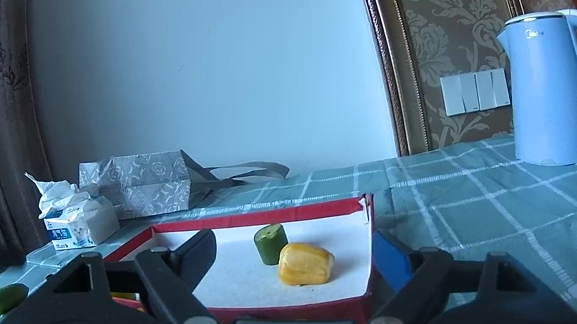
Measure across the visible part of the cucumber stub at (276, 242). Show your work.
Actual size ≈ 3.3 cm
Endpoints: (258, 250), (287, 238)
Size in pixels = sqrt((287 - 258)^2 + (250 - 238)^2) = 31 px
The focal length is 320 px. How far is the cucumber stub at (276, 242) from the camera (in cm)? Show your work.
Distance = focal length * actual size / size in pixels = 320 * 3.3 / 31 = 34.1 cm
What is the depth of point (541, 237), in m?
0.220
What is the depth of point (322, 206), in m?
0.375
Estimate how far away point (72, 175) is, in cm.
99.3
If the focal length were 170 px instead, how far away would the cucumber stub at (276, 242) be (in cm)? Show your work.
Distance = focal length * actual size / size in pixels = 170 * 3.3 / 31 = 18.1 cm
